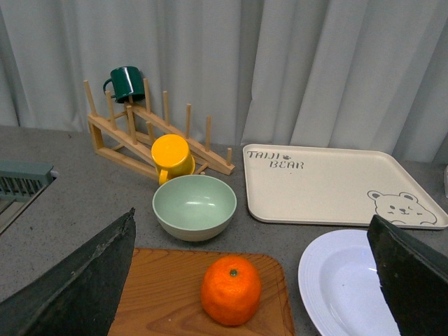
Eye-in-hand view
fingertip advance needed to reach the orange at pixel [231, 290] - 12.2 cm
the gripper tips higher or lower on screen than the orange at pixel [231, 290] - higher
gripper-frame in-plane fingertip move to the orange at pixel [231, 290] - left by 0.2 cm and down by 19.9 cm
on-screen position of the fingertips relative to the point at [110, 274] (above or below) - above
